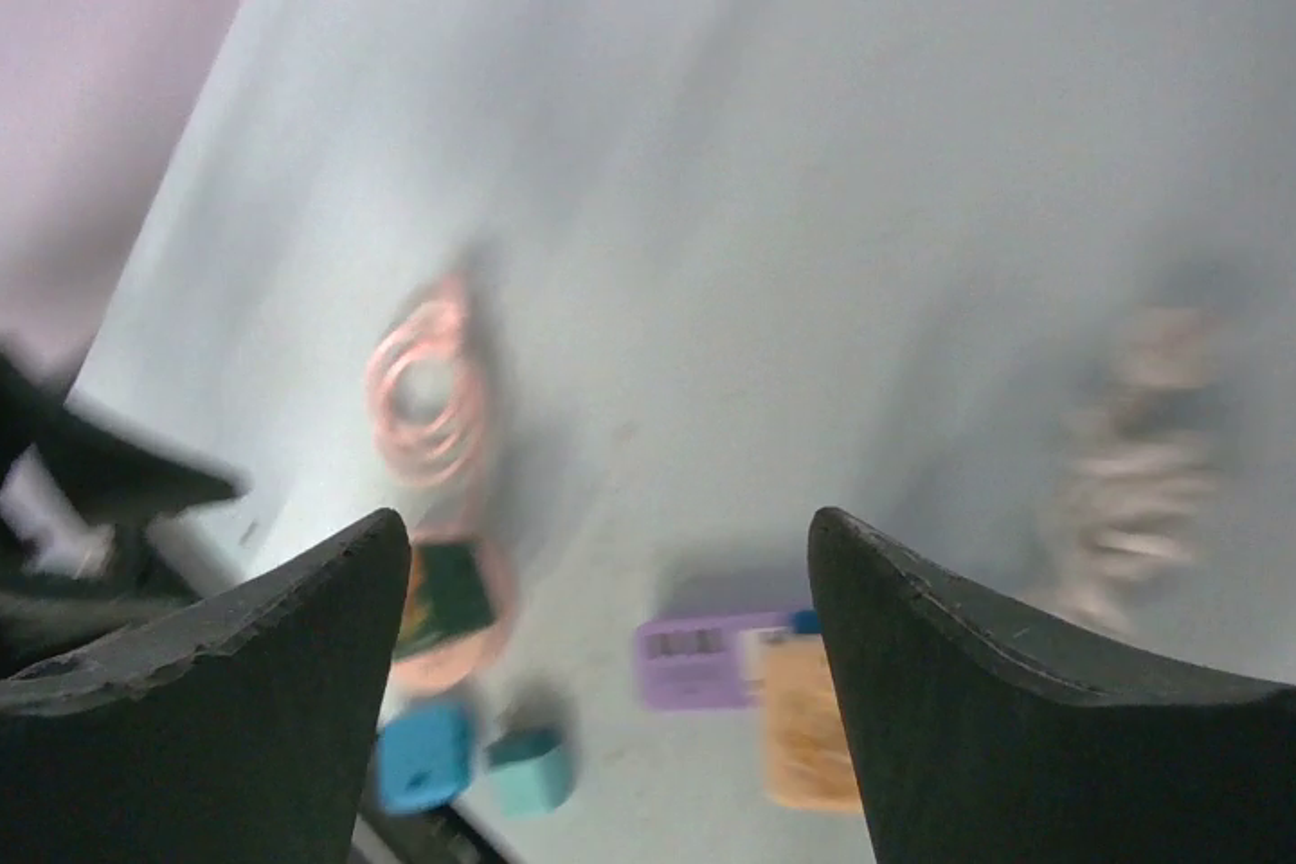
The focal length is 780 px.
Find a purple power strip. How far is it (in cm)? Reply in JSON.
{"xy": [693, 652], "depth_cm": 41.7}
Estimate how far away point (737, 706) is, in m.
0.405
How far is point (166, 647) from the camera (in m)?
0.085
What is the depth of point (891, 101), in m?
0.422
